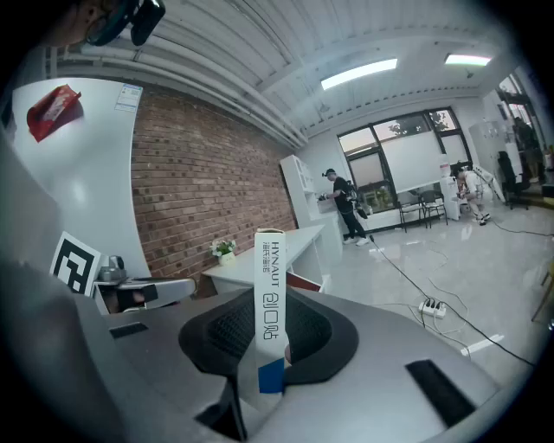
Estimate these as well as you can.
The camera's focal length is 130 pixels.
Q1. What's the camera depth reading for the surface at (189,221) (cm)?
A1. 84 centimetres

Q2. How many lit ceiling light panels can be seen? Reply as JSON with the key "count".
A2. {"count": 2}

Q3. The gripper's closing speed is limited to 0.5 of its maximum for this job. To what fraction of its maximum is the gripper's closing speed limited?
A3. The gripper's closing speed is limited to 0.5 of its maximum.

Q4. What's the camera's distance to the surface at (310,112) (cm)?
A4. 218 centimetres

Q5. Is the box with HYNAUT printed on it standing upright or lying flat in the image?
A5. It appears upright in the image.

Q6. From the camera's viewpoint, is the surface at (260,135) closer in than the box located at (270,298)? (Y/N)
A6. N

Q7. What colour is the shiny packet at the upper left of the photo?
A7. The shiny packet is red.

